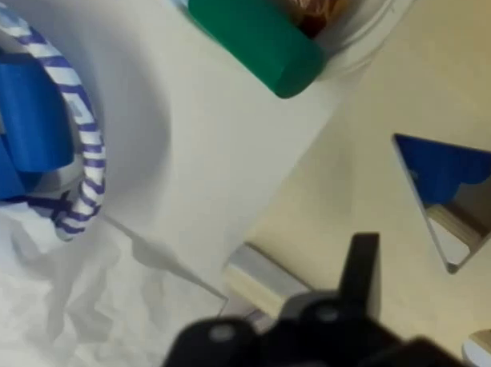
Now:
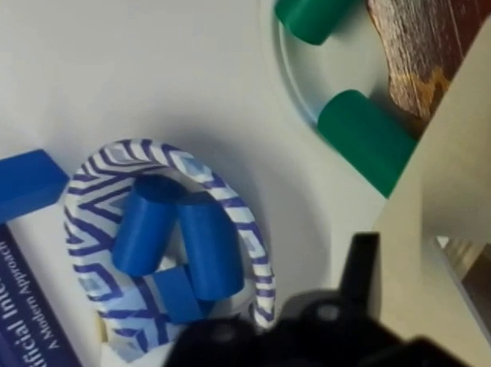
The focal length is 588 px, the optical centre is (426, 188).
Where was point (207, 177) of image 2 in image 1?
[24, 30]
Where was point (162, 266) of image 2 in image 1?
out of view
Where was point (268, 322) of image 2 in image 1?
[98, 194]
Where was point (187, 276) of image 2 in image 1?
[5, 146]
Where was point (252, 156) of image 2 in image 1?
[81, 17]
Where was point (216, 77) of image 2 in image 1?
out of view
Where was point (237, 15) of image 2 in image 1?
out of view
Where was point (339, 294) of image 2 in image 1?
on the gripper
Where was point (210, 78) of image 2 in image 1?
out of view
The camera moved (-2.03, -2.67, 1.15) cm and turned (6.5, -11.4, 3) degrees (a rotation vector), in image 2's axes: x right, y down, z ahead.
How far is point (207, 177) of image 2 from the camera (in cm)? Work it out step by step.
In image 1: (24, 30)
Lens distortion: small
Corrected for the turn = (24, 30) rotated by (-6.5, 11.4, -3) degrees = (178, 128)
Disparity in y = 128 - 177 = -49 px
Pixels from centre = 128 - 188 = -60 px
Depth = (focal length × move down - pixels from centre × move ahead) / disparity = (588 × (-2.67) - (-60) × 1.15) / (-49) = (-1569.96 - (-69)) / (-49) = -1500.96 / (-49) = 30.6 cm
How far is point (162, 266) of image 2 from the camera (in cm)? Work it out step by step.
In image 1: out of view, so can't triangulate
Depth ≈ 39.1 cm
